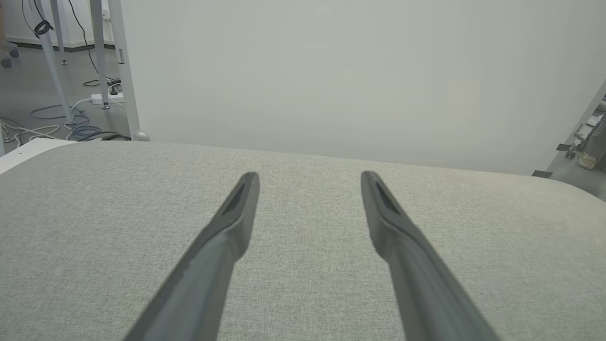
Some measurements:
How far away does the point at (526,190) sit from the point where this was shot?
Answer:
48.3 centimetres.
How far away does the point at (420,66) sit from the point where this was shot?
Answer:
60.2 centimetres.
How far away does the point at (83,23) sit from the point where this was shot?
Answer:
223.8 centimetres.
